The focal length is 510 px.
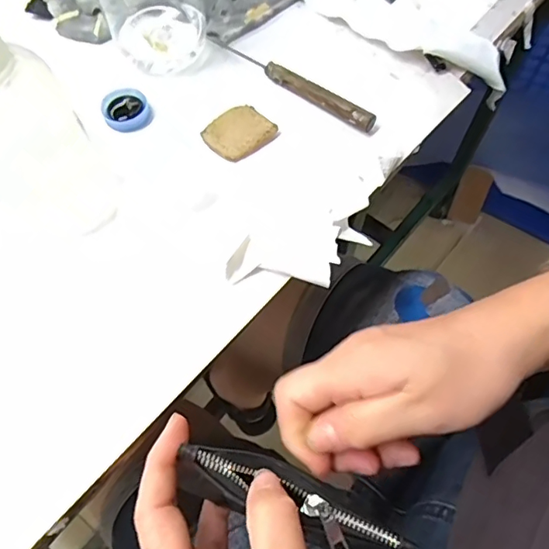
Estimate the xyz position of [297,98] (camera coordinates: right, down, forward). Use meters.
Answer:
(0.016, -0.120, 0.345)

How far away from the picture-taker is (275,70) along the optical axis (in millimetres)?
347

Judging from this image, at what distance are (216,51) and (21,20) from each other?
153 mm

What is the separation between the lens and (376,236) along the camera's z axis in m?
1.04

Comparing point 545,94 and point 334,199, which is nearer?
point 334,199

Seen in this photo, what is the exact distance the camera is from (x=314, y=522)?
8.29 inches

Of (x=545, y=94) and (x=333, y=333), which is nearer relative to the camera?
(x=333, y=333)

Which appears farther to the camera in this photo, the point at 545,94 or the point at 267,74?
the point at 545,94

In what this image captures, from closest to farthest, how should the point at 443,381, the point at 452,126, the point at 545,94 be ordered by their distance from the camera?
1. the point at 443,381
2. the point at 452,126
3. the point at 545,94

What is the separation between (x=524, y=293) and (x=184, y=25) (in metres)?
0.29

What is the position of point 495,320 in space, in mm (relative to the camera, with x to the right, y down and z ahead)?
(96, 20, 221)

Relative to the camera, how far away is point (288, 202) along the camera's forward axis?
306 millimetres

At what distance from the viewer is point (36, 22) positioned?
38.1cm

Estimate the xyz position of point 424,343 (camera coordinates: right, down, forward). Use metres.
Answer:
(0.063, 0.029, 0.212)

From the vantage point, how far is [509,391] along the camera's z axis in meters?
0.21

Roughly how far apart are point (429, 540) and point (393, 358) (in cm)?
15.1

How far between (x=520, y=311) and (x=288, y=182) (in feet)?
0.51

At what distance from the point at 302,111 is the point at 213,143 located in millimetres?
65

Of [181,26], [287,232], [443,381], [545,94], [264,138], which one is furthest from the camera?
[545,94]

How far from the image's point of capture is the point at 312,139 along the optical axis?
0.33 m

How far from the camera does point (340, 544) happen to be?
20.6 centimetres

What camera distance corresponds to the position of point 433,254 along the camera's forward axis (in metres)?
1.25

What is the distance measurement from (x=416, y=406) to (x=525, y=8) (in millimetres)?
358
